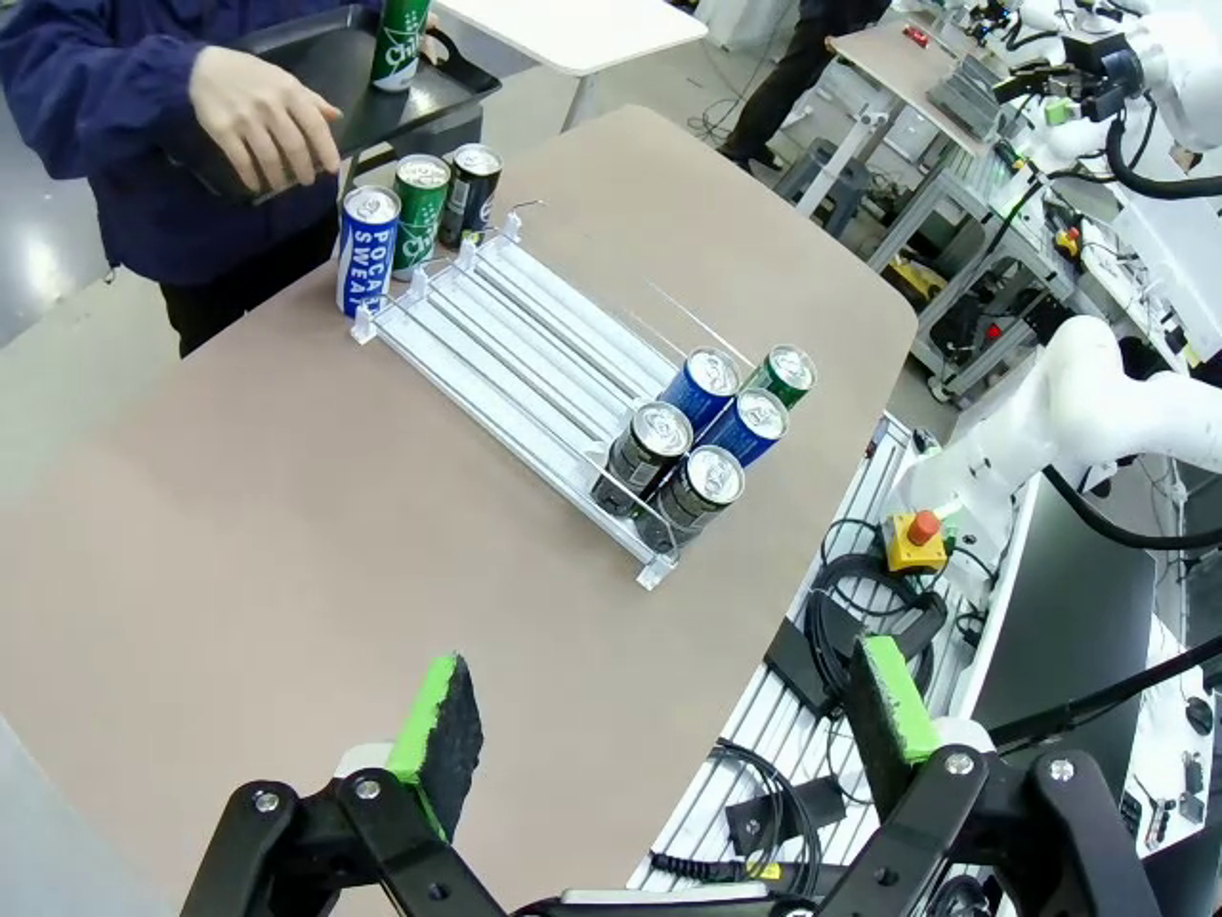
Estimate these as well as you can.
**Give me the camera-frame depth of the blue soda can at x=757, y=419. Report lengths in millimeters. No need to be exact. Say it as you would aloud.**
Five hundred seventy-three millimetres.

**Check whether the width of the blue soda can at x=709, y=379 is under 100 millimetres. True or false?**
True.

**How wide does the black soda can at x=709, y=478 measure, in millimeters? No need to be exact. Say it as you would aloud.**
Forty-seven millimetres.

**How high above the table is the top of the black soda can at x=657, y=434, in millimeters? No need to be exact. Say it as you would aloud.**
One hundred twenty-six millimetres.

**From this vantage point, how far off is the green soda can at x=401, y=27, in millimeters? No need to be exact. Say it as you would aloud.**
Six hundred eleven millimetres.

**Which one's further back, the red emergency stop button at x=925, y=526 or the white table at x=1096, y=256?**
The white table.

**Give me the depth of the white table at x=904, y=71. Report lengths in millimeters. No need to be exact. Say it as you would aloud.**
One thousand eight hundred two millimetres.

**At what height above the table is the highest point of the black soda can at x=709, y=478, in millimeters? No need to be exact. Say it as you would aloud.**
One hundred twenty-five millimetres.

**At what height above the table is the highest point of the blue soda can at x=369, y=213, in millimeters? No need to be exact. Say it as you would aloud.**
One hundred twenty-nine millimetres.

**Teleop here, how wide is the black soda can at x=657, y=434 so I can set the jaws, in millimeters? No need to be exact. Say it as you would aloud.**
Forty-five millimetres.

